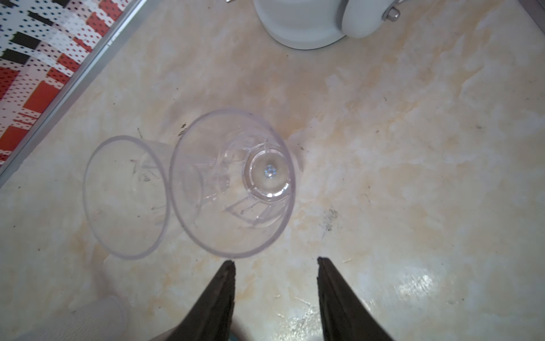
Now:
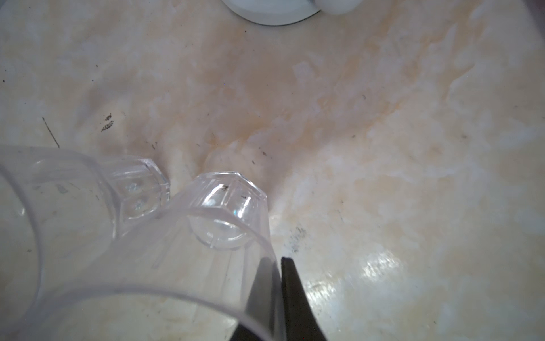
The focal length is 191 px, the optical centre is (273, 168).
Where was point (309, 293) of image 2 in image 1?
[341, 267]
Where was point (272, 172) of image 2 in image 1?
[308, 163]
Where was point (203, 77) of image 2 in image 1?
[254, 91]
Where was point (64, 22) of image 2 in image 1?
[157, 60]
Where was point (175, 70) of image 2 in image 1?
[233, 88]
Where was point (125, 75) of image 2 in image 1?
[197, 94]
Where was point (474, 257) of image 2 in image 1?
[498, 236]
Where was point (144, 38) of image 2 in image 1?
[211, 66]
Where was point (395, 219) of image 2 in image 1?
[418, 201]
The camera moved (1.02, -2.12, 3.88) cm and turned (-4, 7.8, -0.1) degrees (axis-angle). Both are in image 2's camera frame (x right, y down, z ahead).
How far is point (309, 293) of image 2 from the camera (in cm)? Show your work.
Match in image 1: (341, 267)
Lens distortion: small, but non-square pixels can throw off triangulation
Depth ≈ 16.0 cm
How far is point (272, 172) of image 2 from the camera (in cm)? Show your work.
Match in image 1: (308, 163)
Lens distortion: small
Corrected for the turn = (308, 163) rotated by (4, -7.8, 0.1) degrees = (282, 150)
Parallax in y = 150 − 172 = -22 px
Pixels from centre = 150 − 168 = -18 px
Depth = (focal length × move down − pixels from centre × move ahead) / parallax = (191 × (-2.12) − (-18) × 3.88) / (-22) = (-404.92 − (-69.84)) / (-22) = -335.08 / (-22) = 15.2 cm
